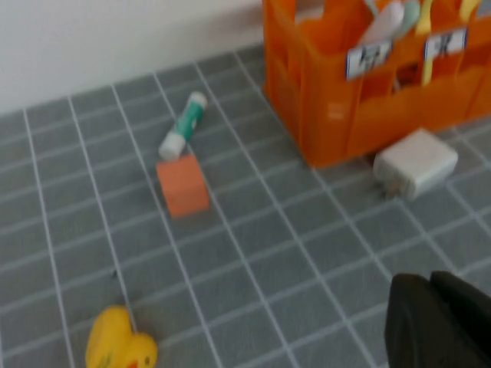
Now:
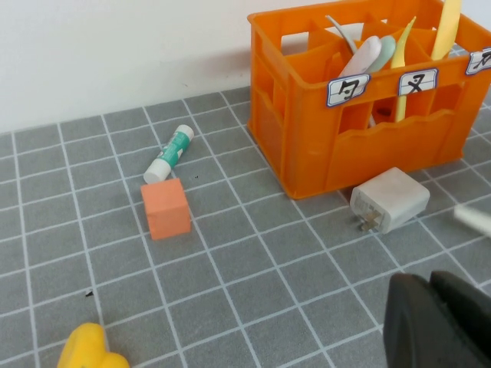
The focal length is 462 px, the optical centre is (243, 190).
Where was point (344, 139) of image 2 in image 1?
[365, 104]
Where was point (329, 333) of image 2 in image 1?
[352, 304]
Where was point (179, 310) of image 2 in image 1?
[202, 287]
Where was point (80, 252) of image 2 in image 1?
[102, 232]
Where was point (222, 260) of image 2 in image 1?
[242, 235]
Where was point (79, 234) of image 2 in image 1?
[99, 213]
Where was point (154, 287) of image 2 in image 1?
[176, 265]
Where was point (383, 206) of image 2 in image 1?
[407, 174]
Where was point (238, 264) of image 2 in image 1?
[258, 238]
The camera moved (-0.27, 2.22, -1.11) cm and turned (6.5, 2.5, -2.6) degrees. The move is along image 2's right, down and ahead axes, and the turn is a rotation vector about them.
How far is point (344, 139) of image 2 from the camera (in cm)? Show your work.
In image 1: (365, 104)
Lens distortion: small
Corrected for the turn = (365, 104) rotated by (-6.5, -2.5, 2.6) degrees = (345, 163)
Parallax in y = 163 - 139 = 24 px
Pixels from centre = 163 - 190 = -27 px
Depth = (focal length × move down - pixels from centre × move ahead) / parallax = (462 × 2.22 - (-27) × (-1.11)) / 24 = (1025.64 - 29.97) / 24 = 995.67 / 24 = 41.5 cm
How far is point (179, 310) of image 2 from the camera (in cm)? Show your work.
In image 1: (202, 287)
Lens distortion: small
Corrected for the turn = (202, 287) rotated by (-6.5, -2.5, 2.6) degrees = (174, 341)
Parallax in y = 341 - 310 = 31 px
Pixels from centre = 341 - 190 = 151 px
Depth = (focal length × move down - pixels from centre × move ahead) / parallax = (462 × 2.22 - 151 × (-1.11)) / 31 = (1025.64 - (-167.61)) / 31 = 1193.25 / 31 = 38.5 cm
